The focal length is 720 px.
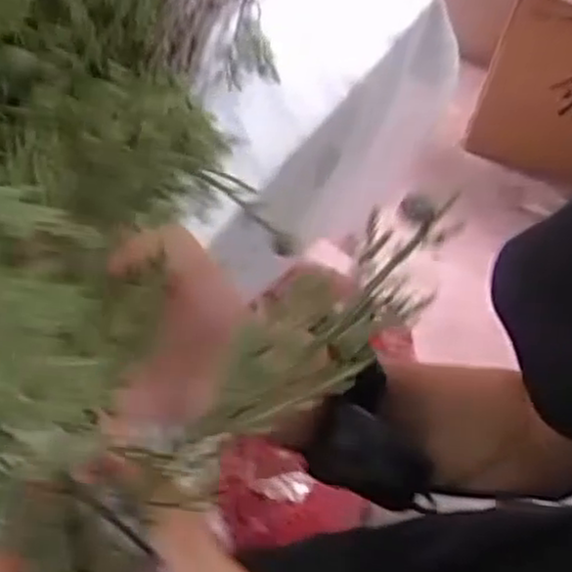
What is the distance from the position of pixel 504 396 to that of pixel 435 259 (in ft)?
3.785

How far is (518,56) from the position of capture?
1547 mm

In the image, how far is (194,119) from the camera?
63.7 cm

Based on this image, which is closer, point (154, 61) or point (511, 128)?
point (154, 61)

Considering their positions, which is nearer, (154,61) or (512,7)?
(154,61)

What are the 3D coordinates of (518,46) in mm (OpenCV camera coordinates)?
(427, -458, 1526)

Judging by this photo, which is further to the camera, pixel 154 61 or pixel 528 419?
pixel 154 61

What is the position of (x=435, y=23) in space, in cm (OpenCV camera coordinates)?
(16.1, -30.0, 89.4)

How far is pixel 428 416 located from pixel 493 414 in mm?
34

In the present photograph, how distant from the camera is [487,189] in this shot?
1690 mm

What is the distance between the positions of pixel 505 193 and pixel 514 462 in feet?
4.398

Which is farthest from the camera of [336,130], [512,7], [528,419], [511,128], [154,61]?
[511,128]

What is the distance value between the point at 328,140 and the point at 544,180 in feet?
3.514

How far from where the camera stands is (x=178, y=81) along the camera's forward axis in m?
0.652

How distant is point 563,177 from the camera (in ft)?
5.524

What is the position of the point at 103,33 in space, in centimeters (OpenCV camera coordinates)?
(-16.4, -22.2, 62.3)

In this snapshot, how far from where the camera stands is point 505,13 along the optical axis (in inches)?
59.60

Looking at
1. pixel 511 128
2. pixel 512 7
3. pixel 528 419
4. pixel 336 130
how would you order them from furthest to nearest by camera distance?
pixel 511 128, pixel 512 7, pixel 336 130, pixel 528 419

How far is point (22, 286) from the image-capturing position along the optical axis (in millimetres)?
220

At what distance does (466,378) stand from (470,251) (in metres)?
1.163

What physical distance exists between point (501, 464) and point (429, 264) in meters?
1.151

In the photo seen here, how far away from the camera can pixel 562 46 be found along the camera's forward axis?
151.6cm

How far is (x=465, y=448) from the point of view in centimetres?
42.6
